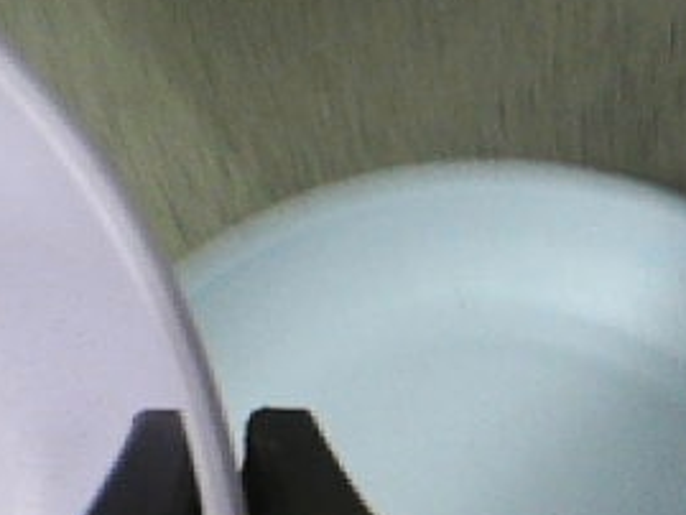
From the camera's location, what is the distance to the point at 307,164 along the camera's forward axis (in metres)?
0.355

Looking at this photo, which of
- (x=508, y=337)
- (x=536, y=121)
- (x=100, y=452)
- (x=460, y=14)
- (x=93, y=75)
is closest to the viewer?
(x=100, y=452)

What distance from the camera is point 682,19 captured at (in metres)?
0.342

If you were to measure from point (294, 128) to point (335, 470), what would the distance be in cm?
26.0

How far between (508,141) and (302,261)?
0.067m

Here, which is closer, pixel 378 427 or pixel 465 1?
pixel 378 427

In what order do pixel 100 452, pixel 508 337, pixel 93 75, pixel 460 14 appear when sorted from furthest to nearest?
pixel 93 75
pixel 460 14
pixel 508 337
pixel 100 452

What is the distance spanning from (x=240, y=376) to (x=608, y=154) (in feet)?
0.353

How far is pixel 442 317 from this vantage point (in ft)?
1.003

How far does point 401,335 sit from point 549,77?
3.41 inches

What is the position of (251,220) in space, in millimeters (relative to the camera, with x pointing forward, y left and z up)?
(348, 25, 10)

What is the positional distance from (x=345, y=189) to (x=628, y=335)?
0.091 metres

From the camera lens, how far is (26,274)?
14.5 centimetres

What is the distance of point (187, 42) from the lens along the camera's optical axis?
1.281 feet

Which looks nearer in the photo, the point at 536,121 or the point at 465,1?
the point at 536,121

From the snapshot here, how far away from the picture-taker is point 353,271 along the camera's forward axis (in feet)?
1.020

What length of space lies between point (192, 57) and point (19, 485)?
25.0cm

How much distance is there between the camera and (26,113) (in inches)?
4.90

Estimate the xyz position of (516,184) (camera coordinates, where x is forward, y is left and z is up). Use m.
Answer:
(0.301, -0.040, 0.017)

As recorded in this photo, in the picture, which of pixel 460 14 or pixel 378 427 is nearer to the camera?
pixel 378 427

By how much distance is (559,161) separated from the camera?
1.087 ft

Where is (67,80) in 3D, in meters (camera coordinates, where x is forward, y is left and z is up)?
(0.399, 0.087, 0.056)

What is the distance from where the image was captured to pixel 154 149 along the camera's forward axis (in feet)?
1.227
